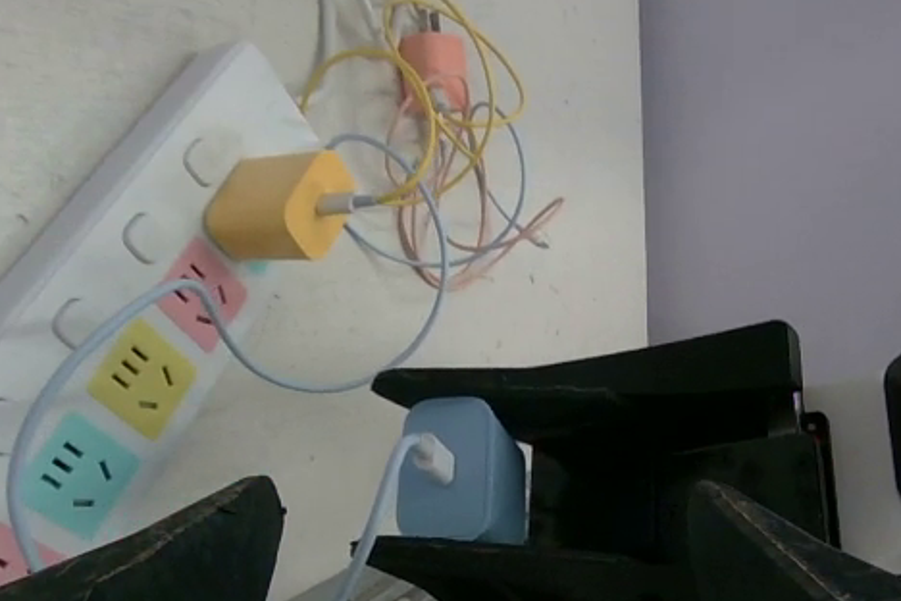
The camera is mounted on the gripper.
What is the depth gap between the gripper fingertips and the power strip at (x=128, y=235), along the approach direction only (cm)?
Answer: About 13.6 centimetres.
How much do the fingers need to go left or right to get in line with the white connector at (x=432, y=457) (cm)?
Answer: Left by 1.6 centimetres.
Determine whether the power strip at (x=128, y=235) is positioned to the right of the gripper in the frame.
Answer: No.
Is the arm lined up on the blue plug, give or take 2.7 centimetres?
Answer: No.
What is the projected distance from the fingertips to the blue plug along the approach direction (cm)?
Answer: About 3.0 centimetres.
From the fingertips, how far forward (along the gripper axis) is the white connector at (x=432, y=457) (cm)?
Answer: About 3.9 centimetres.
